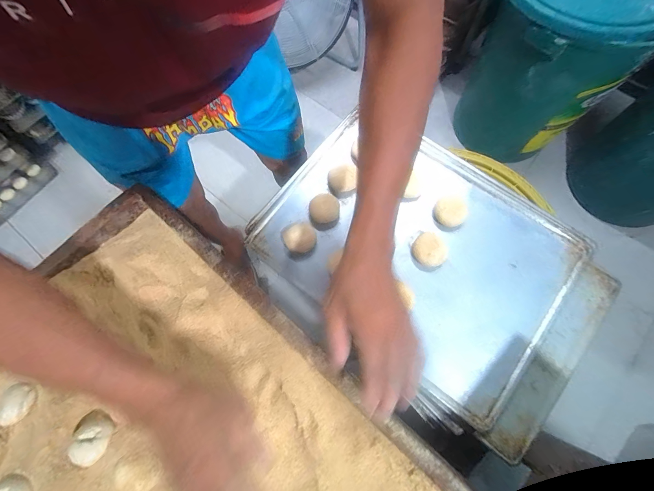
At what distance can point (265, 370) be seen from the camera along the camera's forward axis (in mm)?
370

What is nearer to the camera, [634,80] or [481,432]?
[481,432]

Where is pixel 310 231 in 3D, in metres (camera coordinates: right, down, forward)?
(-0.028, -0.024, 0.488)

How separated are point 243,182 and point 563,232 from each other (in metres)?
0.980

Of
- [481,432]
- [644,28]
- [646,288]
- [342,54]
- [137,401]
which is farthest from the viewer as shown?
[342,54]

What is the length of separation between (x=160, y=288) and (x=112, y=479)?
9.01 inches

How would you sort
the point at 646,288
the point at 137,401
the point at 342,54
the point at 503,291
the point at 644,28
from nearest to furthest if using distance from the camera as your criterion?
the point at 137,401
the point at 503,291
the point at 644,28
the point at 646,288
the point at 342,54

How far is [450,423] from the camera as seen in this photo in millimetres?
415

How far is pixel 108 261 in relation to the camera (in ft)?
1.466

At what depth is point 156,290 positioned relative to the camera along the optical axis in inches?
17.05

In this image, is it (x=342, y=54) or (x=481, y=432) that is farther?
(x=342, y=54)

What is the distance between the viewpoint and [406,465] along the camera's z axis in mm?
346

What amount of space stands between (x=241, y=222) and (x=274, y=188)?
0.186m

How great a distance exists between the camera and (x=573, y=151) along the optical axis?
1120 mm

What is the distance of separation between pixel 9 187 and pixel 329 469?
57.89 inches

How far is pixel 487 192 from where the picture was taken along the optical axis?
1.630 feet

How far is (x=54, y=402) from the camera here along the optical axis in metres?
0.383

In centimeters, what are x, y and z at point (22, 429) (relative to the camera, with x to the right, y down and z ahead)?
(-39.8, 24.0, 38.5)

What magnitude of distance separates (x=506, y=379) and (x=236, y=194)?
101.5cm

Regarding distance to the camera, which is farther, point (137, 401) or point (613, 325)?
point (613, 325)

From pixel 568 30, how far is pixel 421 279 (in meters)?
0.681

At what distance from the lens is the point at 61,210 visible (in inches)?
46.64

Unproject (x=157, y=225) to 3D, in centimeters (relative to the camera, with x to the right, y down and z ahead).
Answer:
(-26.5, -3.1, 46.0)
